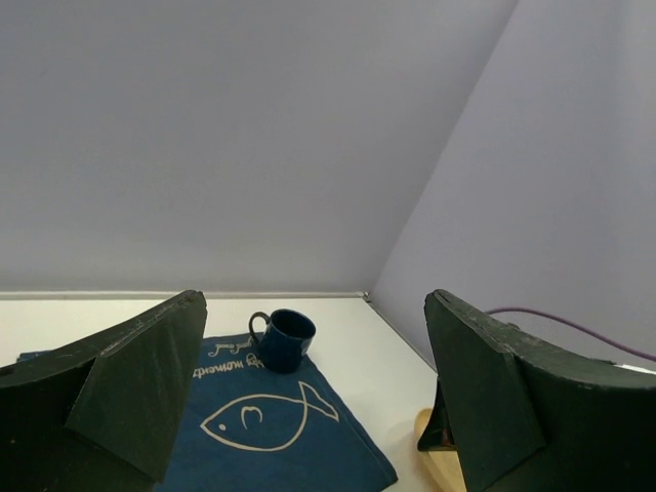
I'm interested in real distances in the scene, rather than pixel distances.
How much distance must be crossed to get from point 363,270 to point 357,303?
9.9 centimetres

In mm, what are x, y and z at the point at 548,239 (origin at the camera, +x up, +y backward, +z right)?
(26, -822, 450)

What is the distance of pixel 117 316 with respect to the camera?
692 millimetres

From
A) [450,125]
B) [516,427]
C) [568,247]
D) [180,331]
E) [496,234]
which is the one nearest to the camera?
[516,427]

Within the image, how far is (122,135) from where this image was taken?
621 millimetres

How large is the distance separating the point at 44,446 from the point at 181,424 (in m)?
0.55

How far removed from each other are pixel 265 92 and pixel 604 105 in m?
0.63

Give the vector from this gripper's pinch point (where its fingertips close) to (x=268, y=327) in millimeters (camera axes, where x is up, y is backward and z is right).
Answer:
(-119, -568, -107)

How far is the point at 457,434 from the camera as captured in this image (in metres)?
0.12

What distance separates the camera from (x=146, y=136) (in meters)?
0.64

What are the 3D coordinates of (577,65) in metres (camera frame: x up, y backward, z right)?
(0.369, -0.784, 0.488)

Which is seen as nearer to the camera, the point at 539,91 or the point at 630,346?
the point at 630,346

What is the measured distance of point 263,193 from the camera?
816 mm

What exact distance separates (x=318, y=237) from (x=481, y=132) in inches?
18.11

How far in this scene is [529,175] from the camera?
85.5 centimetres

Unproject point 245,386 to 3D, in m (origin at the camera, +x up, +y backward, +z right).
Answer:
(-0.223, -0.661, -0.141)

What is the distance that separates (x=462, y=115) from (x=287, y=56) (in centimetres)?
50.1

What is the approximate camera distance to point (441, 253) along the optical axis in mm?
1022

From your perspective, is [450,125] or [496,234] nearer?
[496,234]

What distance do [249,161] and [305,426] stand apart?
1.580 feet

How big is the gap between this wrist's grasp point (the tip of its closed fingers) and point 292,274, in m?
0.84

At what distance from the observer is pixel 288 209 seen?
87.3cm

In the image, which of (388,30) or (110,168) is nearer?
(110,168)

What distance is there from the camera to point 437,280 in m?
1.03

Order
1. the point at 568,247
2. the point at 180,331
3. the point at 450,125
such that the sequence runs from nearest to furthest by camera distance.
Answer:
the point at 180,331
the point at 568,247
the point at 450,125

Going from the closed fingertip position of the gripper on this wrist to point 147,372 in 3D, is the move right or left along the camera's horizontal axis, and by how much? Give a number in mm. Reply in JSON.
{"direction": "left", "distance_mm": 42}

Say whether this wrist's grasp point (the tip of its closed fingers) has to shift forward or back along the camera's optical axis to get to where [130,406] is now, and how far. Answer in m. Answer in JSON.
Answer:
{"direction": "back", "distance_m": 0.054}
